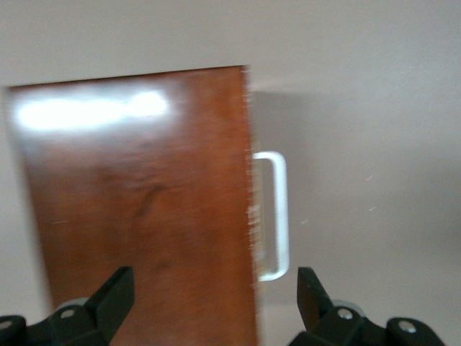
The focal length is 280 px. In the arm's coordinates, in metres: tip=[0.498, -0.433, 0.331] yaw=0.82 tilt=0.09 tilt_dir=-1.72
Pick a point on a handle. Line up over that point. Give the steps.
Handle: at (276, 158)
Going straight down, the gripper lands at: (232, 217)
Error right in the picture ~ 0.060 m
Error up in the picture ~ 0.045 m
Picture right, in the arm's axes = (cos(yaw), sin(yaw)) = (cos(0.82), sin(0.82)) = (0.682, 0.731)
Picture up, in the arm's axes = (-sin(yaw), cos(yaw)) = (-0.731, 0.682)
Move = error right * picture right + error up * picture up = 0.060 * (0.682, 0.731) + 0.045 * (-0.731, 0.682) = (0.008, 0.075) m
Goal = tip + move = (0.498, -0.433) + (0.008, 0.075) = (0.506, -0.358) m
Length of the move = sqrt(0.008**2 + 0.075**2) = 0.075 m
Lined up before the move (within 0.02 m)? 0.075 >= 0.02, so no
